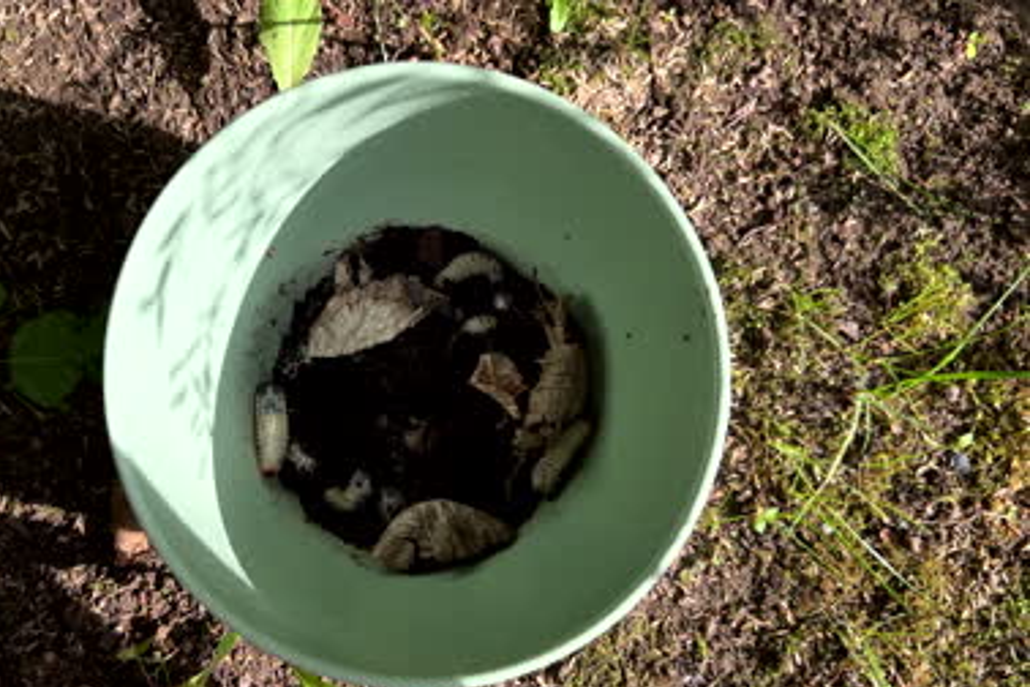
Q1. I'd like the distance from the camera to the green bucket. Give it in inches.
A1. 24.8

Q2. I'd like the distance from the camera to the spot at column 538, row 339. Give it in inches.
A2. 25.1

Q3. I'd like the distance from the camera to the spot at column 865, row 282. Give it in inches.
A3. 27.5

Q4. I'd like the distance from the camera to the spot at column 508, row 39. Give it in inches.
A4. 27.2

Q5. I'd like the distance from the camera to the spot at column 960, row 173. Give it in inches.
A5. 27.6

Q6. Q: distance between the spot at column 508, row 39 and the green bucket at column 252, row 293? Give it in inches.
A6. 6.1

